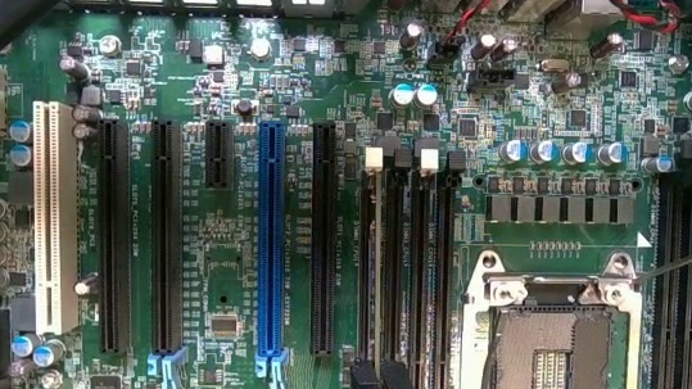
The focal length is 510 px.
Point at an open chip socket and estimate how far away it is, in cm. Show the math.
Location: (555, 362)
Opposite edges: (461, 351), (639, 355)
Size in pixels = √((639 - 461)² + (355 - 351)²) = 178 px
True size ≈ 7.7 cm
Distance = focal length × true size / size in pixels = 510 × 7.7 / 178 = 22.1 cm
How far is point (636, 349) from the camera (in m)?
0.212
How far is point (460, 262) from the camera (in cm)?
20.7
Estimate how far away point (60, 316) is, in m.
0.187
